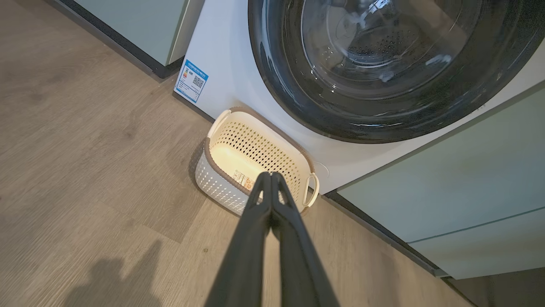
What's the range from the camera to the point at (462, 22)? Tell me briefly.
The point at (462, 22) has a depth from the camera of 13.2 inches.
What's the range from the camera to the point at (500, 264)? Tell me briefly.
The point at (500, 264) has a depth from the camera of 29.3 inches.
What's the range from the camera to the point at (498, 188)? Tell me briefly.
The point at (498, 188) has a depth from the camera of 20.6 inches.
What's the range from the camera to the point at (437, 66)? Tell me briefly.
The point at (437, 66) has a depth from the camera of 15.4 inches.
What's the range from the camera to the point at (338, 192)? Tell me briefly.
The point at (338, 192) has a depth from the camera of 27.7 inches.
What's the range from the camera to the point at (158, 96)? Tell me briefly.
The point at (158, 96) has a depth from the camera of 23.8 inches.
